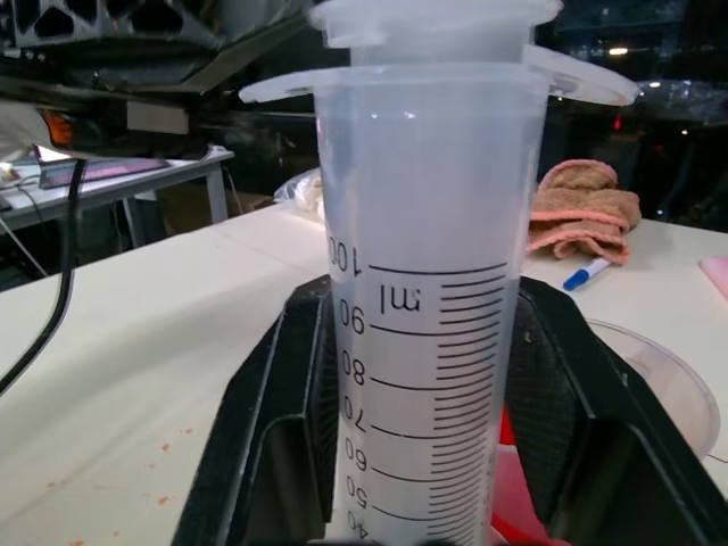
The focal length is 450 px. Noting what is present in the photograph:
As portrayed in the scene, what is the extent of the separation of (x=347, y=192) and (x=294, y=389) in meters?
0.030

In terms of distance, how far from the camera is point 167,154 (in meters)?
0.117

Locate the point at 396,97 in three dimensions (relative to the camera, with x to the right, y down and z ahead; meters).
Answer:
(0.005, -0.024, 0.061)

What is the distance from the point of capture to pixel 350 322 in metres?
0.076

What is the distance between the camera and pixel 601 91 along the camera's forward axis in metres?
0.074

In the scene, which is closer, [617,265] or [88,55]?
[88,55]

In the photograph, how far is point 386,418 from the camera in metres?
0.078

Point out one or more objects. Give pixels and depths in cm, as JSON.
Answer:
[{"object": "syringe barrel", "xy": [427, 342], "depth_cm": 7.1}]

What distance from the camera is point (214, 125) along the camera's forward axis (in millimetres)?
120

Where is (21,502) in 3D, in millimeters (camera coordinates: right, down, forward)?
(-201, 138, 271)

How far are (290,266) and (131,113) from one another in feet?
1.504

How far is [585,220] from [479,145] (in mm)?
516

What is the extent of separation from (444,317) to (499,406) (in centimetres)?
2.6

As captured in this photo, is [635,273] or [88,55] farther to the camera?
[635,273]

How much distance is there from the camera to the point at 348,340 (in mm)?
78

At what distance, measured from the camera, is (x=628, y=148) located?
2.943 feet

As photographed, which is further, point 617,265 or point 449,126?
point 617,265

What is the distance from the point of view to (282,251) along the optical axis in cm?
60.0
